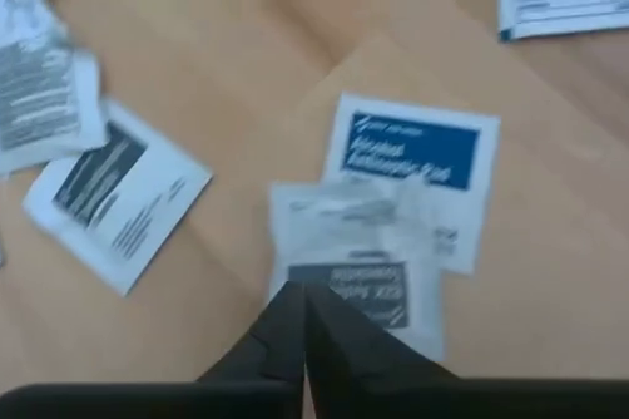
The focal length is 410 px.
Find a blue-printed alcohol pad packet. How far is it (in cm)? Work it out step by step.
Position in the image: (396, 139)
Edge pixels: (324, 165), (487, 196)
Span in pixels = sqrt((487 - 324)**2 + (196 - 165)**2) = 166 px
Physical span ~ 5.1 cm
Depth = focal length * physical span / span in pixels = 410 * 5.1 / 166 = 12.6 cm
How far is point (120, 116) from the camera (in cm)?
14.9
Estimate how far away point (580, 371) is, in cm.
11.3
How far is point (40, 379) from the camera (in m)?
0.14
